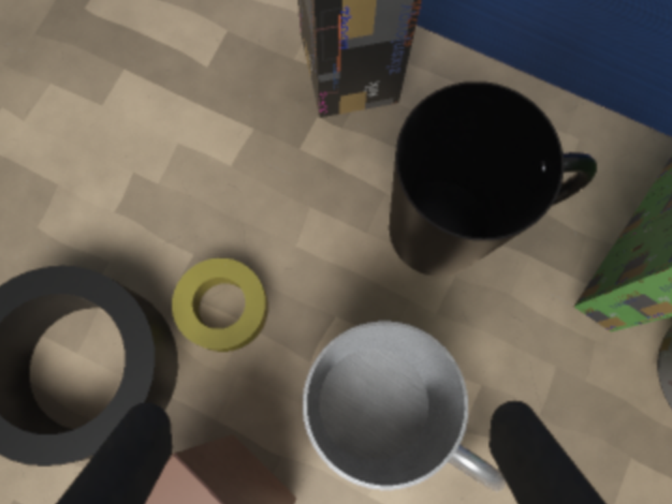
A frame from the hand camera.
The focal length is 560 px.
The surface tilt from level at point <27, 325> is 90°.
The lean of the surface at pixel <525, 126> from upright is 4°.
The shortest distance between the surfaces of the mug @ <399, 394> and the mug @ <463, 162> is 1.7 inches.
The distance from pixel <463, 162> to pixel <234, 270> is 6.1 inches.
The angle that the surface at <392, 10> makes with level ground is 90°.
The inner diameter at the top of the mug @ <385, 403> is 3.0 inches.
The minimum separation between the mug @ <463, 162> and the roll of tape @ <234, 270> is 3.4 inches.
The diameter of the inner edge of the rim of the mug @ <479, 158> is 3.1 inches.
